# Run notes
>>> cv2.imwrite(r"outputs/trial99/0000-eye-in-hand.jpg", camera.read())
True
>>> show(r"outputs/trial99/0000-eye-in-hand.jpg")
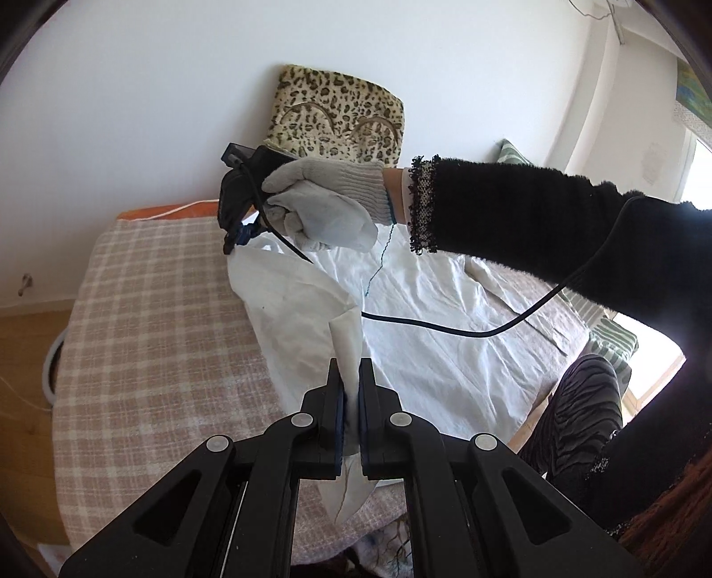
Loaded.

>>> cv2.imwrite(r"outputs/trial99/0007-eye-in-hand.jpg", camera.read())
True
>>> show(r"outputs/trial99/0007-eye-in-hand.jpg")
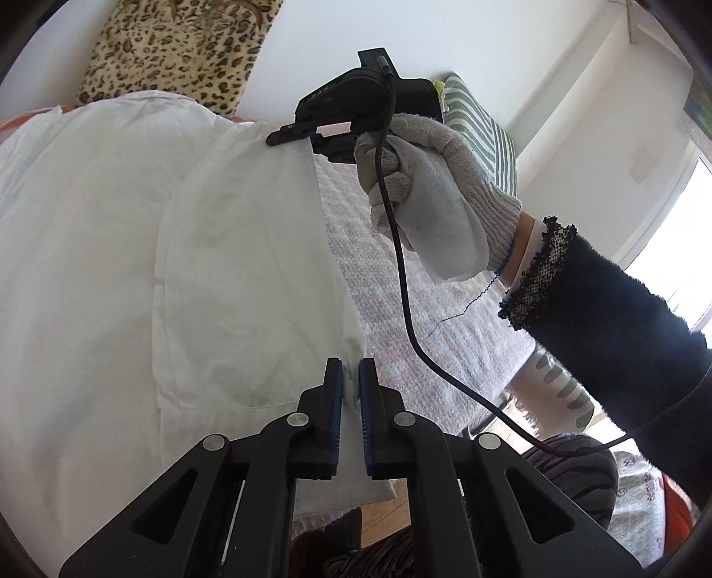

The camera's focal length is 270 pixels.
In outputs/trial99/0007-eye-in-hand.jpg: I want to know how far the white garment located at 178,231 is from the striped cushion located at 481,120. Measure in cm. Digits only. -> 90.8
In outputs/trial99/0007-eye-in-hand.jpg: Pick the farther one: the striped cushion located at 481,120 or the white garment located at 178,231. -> striped cushion
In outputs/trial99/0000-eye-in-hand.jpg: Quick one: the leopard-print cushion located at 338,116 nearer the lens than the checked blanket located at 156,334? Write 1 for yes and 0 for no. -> 0
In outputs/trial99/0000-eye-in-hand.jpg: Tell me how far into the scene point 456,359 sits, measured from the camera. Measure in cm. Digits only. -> 35.9
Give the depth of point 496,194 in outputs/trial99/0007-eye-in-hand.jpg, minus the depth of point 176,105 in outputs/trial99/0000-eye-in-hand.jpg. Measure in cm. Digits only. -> -21.6
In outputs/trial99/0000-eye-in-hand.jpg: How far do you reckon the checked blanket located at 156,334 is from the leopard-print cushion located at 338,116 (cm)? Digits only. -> 58.7
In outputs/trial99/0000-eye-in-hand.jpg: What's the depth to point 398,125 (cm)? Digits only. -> 60.2
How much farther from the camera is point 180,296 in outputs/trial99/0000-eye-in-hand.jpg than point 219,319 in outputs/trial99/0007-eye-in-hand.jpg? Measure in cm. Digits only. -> 16.5
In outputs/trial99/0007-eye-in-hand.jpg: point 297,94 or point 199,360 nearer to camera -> point 199,360
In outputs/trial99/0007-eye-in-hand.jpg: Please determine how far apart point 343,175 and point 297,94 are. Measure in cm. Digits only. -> 28.9
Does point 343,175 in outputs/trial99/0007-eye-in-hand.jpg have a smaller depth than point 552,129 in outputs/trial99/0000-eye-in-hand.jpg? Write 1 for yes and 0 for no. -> 1
